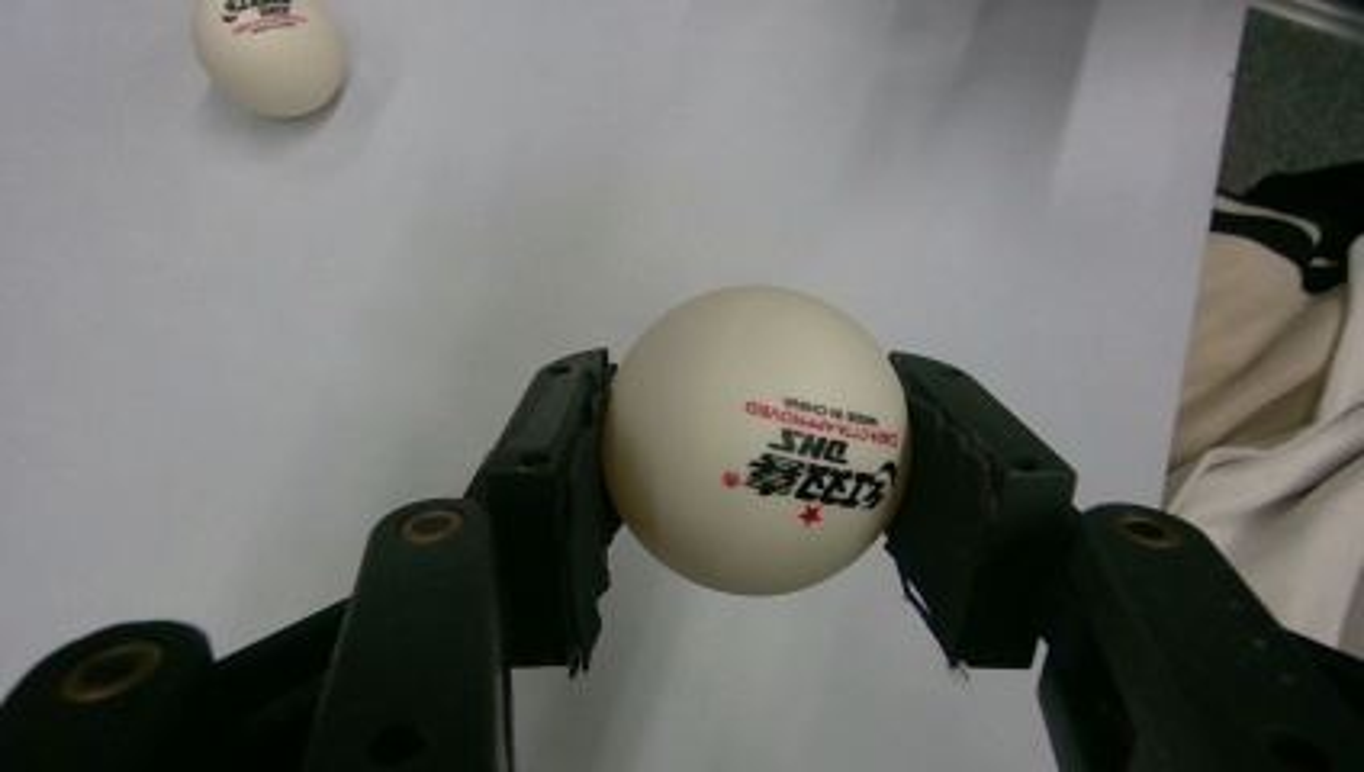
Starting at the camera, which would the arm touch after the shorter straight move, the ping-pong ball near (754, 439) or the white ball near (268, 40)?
the ping-pong ball

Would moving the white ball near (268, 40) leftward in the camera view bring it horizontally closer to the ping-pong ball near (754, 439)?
no

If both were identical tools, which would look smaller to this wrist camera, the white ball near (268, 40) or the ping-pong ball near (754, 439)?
the white ball

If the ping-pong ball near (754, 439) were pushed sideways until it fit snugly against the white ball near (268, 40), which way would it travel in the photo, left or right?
left

